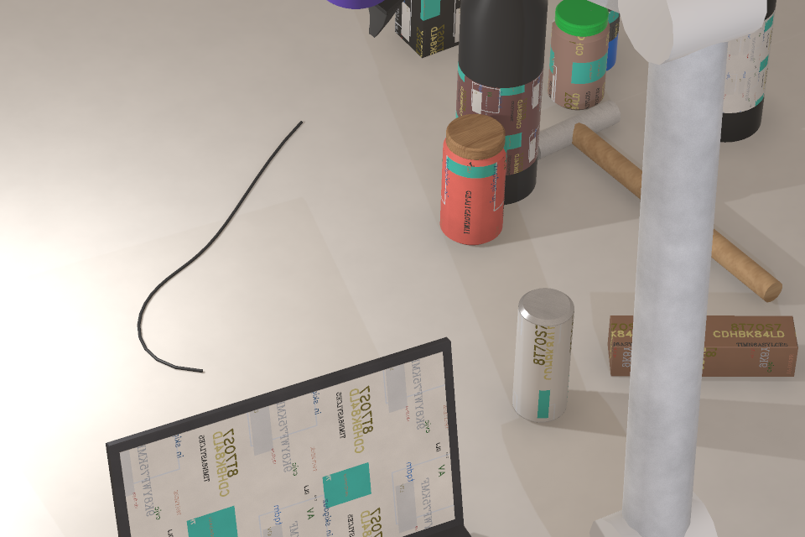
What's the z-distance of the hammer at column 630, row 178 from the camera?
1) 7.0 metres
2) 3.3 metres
2) 3.3 metres
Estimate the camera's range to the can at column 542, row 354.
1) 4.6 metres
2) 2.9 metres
2) 2.9 metres
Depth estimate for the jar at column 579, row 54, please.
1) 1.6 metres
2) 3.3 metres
2) 3.3 metres
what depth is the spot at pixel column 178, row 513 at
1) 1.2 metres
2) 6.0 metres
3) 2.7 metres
3) 2.7 metres
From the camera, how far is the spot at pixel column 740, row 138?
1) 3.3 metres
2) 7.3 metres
1) 3.3 metres
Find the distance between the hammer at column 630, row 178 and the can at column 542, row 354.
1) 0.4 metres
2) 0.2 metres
1) 0.4 metres
